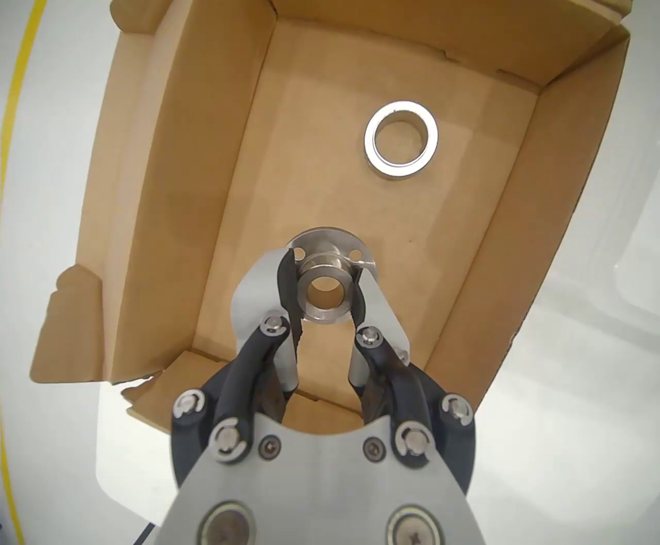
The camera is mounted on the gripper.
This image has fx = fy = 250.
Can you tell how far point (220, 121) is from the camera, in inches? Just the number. 6.8
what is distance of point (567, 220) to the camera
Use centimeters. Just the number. 10.8
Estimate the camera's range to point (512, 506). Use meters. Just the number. 0.211
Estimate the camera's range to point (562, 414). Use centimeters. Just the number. 19.0
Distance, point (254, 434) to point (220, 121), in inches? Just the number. 7.7
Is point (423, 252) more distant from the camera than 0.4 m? no
